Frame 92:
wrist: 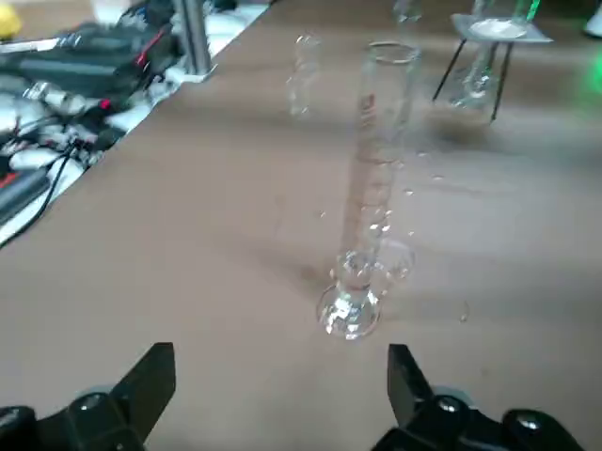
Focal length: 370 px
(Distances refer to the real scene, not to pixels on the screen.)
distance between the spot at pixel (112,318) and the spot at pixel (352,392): 23.1 cm.
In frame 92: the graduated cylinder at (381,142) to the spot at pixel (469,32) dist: 49.8 cm.
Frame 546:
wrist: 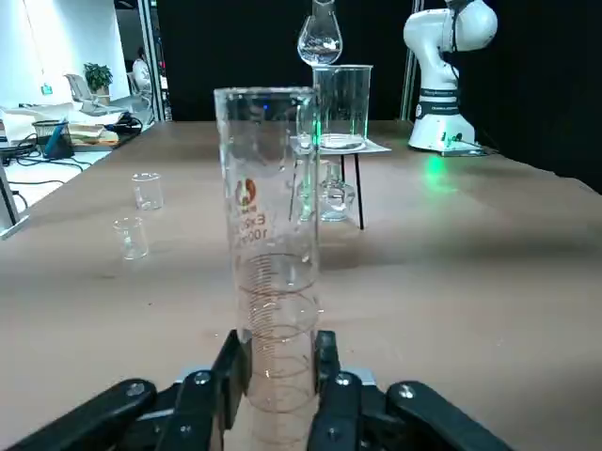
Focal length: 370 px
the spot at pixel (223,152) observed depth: 11.5 cm.
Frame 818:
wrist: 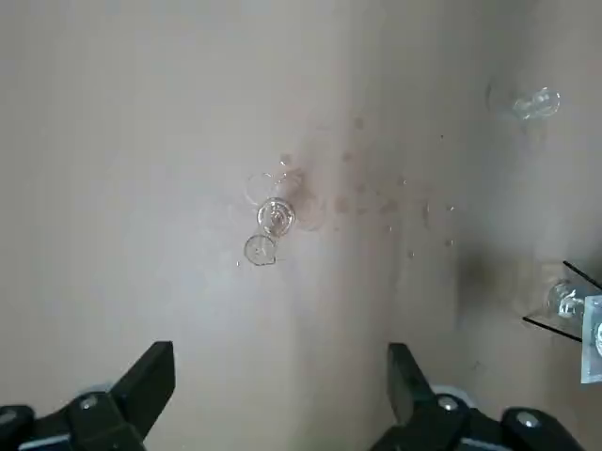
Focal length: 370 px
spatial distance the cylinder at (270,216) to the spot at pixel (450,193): 28.9 cm.
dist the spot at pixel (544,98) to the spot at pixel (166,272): 65.8 cm.
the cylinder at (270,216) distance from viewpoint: 58.4 cm.
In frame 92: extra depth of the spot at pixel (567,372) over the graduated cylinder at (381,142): 9.2 cm.
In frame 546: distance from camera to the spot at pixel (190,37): 149.6 cm.
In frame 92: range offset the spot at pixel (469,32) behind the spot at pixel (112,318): 23.6 cm.
